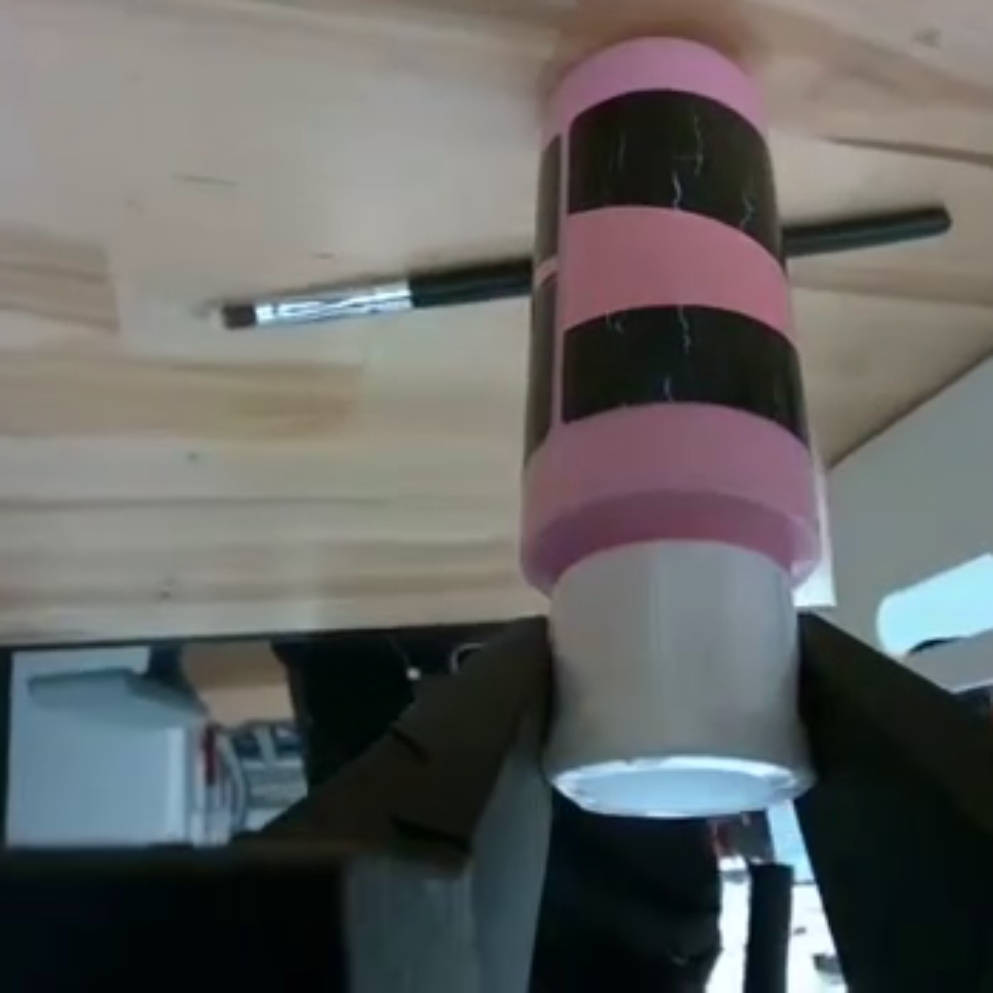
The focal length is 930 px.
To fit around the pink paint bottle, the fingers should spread 3.2 centimeters.
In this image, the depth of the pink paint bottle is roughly 9.4 centimeters.
